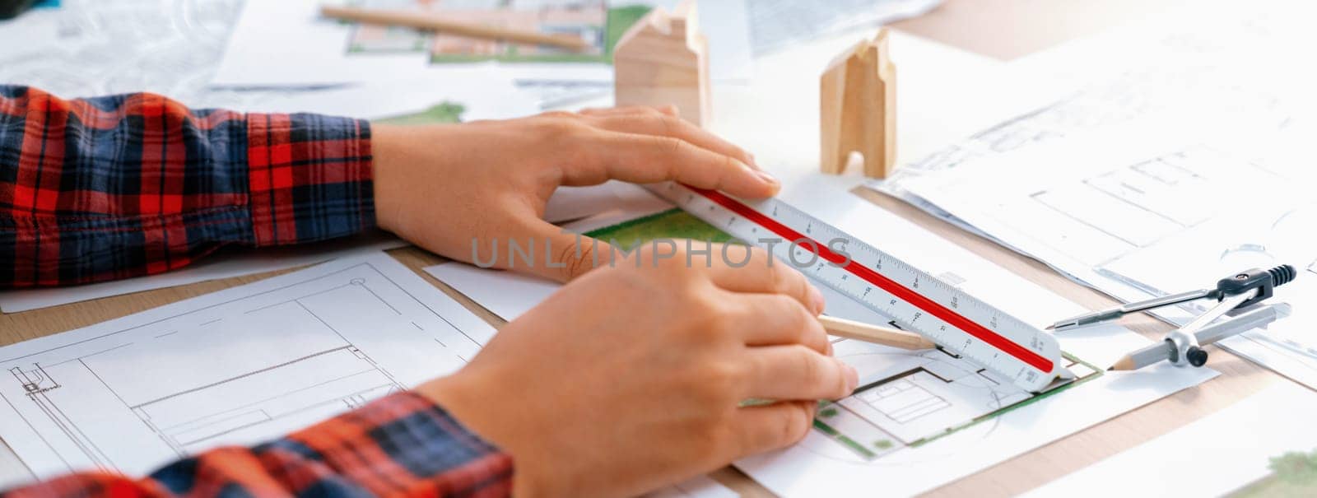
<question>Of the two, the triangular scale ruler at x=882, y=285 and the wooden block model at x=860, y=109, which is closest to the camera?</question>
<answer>triangular scale ruler</answer>
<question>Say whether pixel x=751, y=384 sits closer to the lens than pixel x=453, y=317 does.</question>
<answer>yes</answer>
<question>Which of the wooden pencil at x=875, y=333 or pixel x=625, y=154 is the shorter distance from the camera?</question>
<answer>wooden pencil at x=875, y=333</answer>
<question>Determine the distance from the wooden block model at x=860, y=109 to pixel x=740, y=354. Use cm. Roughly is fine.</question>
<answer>31</answer>
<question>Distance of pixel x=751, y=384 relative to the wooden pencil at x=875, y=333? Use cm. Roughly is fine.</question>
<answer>9</answer>
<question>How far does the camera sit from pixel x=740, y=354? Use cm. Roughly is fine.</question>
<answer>71</answer>
